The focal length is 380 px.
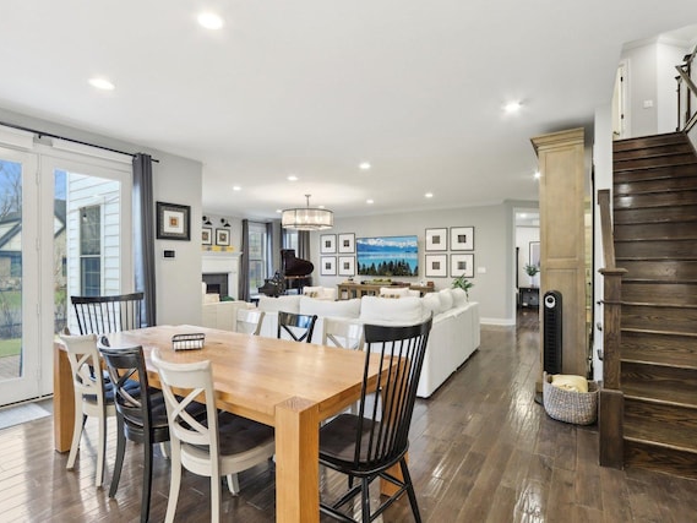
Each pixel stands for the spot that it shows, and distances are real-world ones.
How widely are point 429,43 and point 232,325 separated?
189 inches

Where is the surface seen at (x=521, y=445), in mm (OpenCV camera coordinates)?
(1255, 1338, 2757)

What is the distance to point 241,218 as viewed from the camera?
10.4 metres

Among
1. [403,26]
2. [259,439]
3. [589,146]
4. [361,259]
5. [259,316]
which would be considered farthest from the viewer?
[361,259]

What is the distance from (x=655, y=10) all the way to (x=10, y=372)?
5.49m

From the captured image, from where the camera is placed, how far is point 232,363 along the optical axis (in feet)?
6.89

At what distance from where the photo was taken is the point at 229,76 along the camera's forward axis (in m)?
2.76

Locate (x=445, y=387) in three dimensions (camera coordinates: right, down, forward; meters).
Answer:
(1.03, 1.35, 4.03)

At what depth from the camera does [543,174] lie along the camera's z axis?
12.2 ft

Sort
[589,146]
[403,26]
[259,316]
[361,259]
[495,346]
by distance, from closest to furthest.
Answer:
[403,26]
[259,316]
[589,146]
[495,346]
[361,259]

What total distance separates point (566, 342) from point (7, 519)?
13.8 ft

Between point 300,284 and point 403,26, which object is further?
point 300,284

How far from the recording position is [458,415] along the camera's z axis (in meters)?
3.29

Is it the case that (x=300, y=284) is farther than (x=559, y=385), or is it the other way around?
(x=300, y=284)

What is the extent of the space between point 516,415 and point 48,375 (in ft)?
14.4

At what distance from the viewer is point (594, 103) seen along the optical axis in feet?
10.7

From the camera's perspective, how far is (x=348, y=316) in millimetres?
4156

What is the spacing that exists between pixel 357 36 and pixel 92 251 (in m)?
3.66

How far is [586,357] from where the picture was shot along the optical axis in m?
3.56

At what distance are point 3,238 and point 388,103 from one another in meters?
3.68

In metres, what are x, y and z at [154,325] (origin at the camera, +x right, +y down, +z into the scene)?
(-2.26, 0.74, 4.36)

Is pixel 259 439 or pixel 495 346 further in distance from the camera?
pixel 495 346

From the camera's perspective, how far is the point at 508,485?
2250mm
